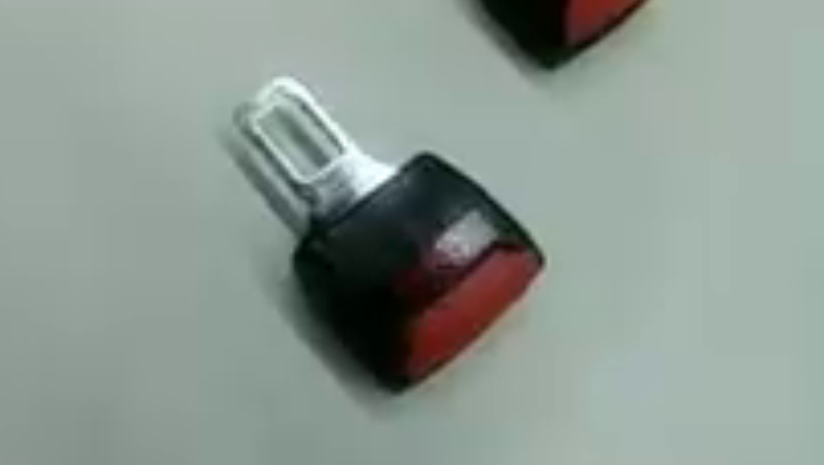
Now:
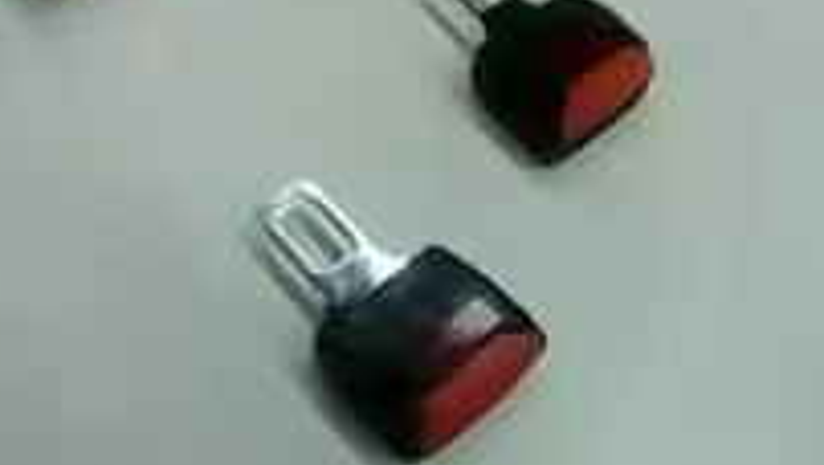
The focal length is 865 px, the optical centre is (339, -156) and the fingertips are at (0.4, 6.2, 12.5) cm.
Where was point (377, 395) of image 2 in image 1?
[361, 316]
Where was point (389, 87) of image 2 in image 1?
out of view
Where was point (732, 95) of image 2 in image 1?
out of view
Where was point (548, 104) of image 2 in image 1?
[550, 2]
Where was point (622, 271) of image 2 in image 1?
[626, 183]
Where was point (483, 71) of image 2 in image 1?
out of view
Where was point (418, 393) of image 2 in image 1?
[405, 315]
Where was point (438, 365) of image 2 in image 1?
[428, 284]
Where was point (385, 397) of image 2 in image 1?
[369, 319]
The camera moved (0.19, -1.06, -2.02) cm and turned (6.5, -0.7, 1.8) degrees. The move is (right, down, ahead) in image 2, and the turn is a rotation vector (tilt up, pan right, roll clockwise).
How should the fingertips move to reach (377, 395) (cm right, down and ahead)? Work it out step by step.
Same point in image 1: (361, 316)
Lens distortion: too large to triangulate
Depth by eye ≈ 19.6 cm
Right of the camera ≈ 1.0 cm
Down from the camera ≈ 14.7 cm
Offset = (right, down, depth) - fingertips = (1.0, 14.7, 19.6) - (0.4, 6.2, 12.5) = (0.6, 8.5, 7.1) cm
Would closing now pinch that exact spot? no
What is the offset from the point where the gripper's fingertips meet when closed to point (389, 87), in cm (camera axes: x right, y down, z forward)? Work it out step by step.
Same point in image 1: out of view, so can't triangulate
Depth by eye ≈ 30.1 cm
Right of the camera ≈ 1.8 cm
Down from the camera ≈ 8.7 cm
Offset = (right, down, depth) - fingertips = (1.8, 8.7, 30.1) - (0.4, 6.2, 12.5) = (1.4, 2.5, 17.6) cm
Would closing now pinch that exact spot? no
